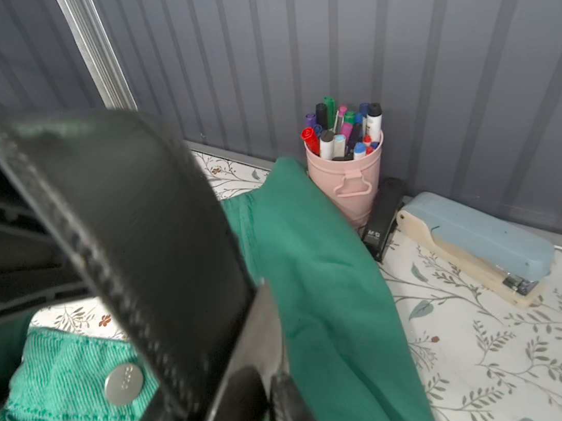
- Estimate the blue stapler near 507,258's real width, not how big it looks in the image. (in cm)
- about 6.4cm
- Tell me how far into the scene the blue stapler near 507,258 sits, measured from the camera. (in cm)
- about 34.4cm
